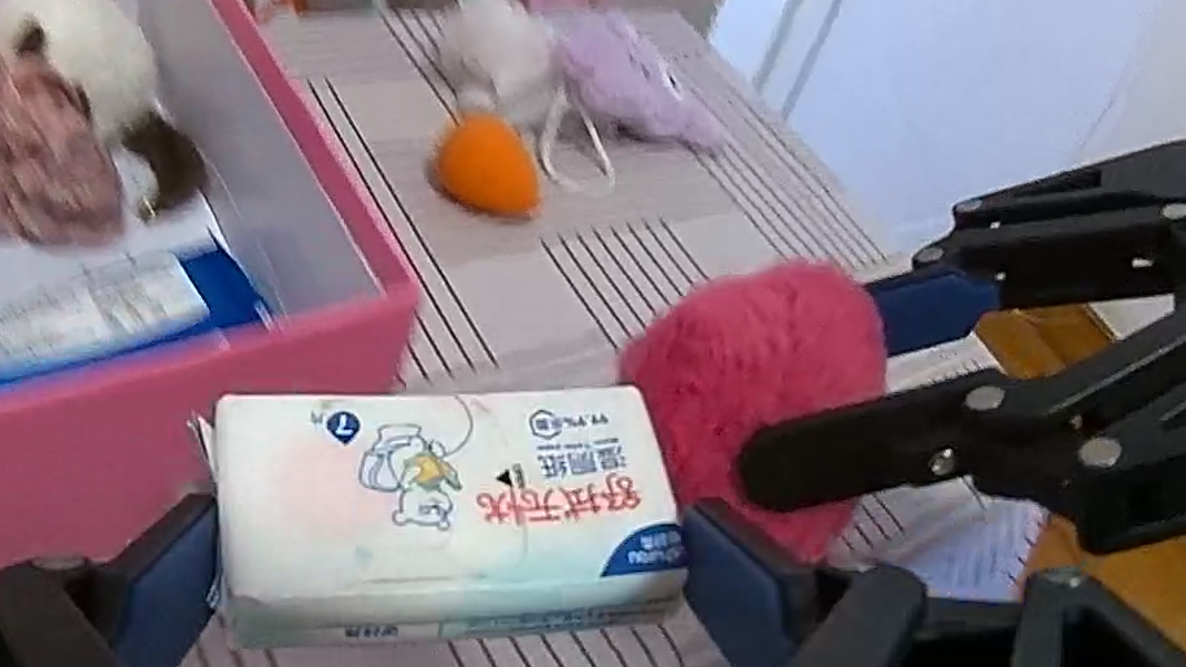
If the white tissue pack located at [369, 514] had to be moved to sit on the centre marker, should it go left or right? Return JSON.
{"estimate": "right"}
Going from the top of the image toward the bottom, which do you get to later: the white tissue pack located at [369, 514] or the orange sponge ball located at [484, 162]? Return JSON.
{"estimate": "the white tissue pack"}
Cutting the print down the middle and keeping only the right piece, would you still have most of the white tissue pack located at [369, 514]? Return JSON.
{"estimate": "no"}
